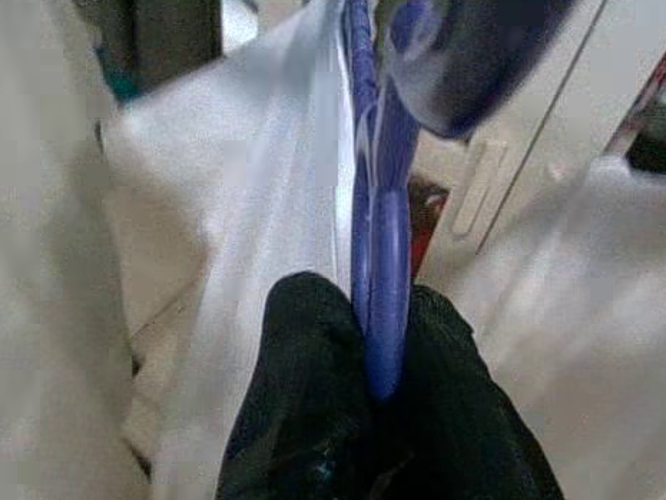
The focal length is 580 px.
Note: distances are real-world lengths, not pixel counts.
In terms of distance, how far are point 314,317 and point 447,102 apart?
31mm

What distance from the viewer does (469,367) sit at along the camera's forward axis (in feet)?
0.227

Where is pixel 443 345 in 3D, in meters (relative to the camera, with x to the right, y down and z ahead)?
(0.014, 0.012, 0.071)

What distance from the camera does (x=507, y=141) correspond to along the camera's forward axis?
0.613 m

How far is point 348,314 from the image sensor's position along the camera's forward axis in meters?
0.077

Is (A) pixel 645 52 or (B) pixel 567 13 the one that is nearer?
(B) pixel 567 13

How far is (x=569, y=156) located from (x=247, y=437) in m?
0.583

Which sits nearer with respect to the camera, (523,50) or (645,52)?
(523,50)

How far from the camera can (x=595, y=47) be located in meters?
0.524

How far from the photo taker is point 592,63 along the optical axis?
1.742 feet

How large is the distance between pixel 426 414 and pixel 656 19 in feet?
1.757

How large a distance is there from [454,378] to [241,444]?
0.025 metres

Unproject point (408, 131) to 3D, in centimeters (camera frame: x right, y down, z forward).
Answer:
(0.9, -1.4, 6.8)

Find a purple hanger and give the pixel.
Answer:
(375, 199)

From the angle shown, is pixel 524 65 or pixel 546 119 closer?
pixel 524 65

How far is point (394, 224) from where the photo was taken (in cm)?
7.3

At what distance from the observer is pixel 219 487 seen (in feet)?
0.200

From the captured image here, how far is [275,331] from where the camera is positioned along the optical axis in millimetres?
74
